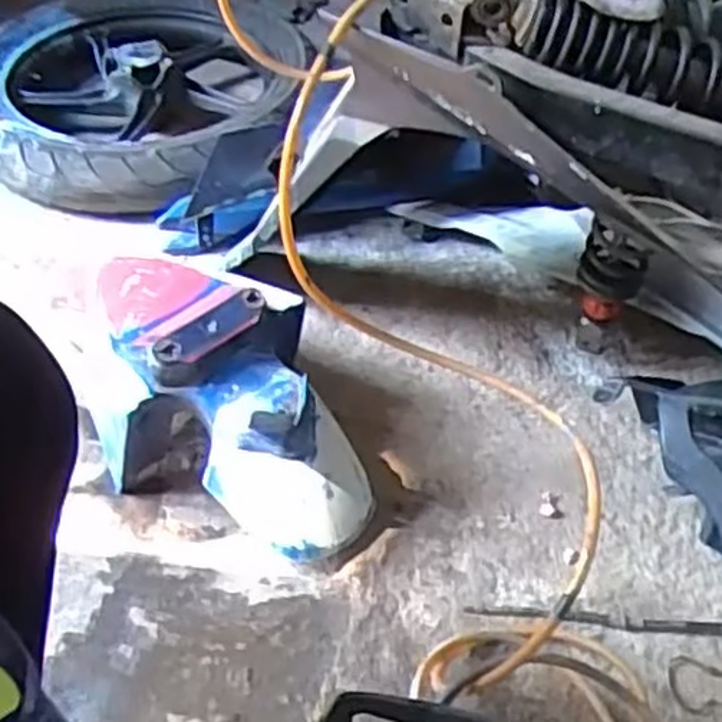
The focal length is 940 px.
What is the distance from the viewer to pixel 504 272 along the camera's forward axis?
1.060 metres

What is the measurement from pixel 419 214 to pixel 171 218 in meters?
0.283

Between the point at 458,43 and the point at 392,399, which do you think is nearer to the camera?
the point at 458,43

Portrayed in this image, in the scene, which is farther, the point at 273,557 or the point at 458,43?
the point at 273,557

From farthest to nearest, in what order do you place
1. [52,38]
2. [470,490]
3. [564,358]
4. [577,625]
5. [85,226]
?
1. [52,38]
2. [85,226]
3. [564,358]
4. [470,490]
5. [577,625]

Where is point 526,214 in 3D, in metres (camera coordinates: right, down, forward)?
(0.187, -0.166, 1.065)

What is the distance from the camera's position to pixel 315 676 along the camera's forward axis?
28.81 inches

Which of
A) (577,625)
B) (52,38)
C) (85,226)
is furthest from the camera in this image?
(52,38)

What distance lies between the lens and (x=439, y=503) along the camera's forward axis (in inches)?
33.33

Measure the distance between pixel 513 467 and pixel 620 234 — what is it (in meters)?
0.236

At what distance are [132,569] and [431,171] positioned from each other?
1.720 feet

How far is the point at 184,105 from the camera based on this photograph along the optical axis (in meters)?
1.191

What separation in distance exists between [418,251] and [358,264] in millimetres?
71

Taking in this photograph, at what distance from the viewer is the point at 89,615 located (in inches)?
29.95

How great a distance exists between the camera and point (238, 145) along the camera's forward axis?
39.75 inches

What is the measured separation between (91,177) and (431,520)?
553mm

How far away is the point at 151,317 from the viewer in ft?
2.647

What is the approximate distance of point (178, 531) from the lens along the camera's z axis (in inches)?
32.30

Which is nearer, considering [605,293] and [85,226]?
[605,293]

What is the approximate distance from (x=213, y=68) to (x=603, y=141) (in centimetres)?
83.8

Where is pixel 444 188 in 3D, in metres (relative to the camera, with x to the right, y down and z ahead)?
(0.094, -0.195, 1.060)

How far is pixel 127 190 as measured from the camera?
1.052 metres

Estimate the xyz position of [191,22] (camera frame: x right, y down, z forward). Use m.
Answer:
(-0.237, -0.475, 1.297)
